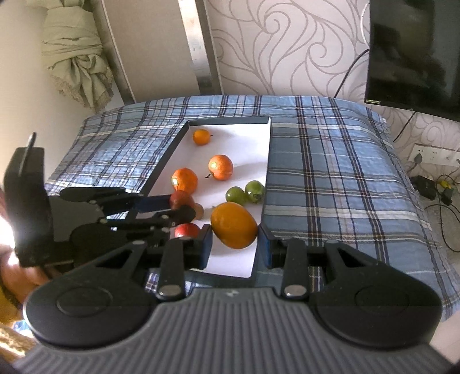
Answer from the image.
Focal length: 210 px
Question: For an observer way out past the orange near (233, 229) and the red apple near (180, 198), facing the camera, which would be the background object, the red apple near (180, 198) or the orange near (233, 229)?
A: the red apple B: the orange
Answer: B

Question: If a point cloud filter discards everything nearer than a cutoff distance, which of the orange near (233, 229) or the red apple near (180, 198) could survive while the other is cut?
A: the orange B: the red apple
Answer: B

